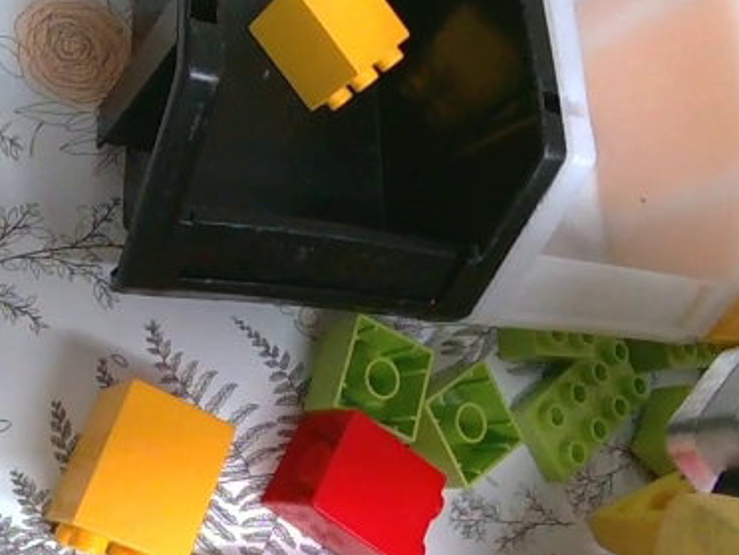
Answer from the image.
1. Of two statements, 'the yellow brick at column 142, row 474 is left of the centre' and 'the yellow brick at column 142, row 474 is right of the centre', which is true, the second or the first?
the first
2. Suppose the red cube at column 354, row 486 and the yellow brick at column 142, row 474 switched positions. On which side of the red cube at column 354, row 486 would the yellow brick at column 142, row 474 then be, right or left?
right
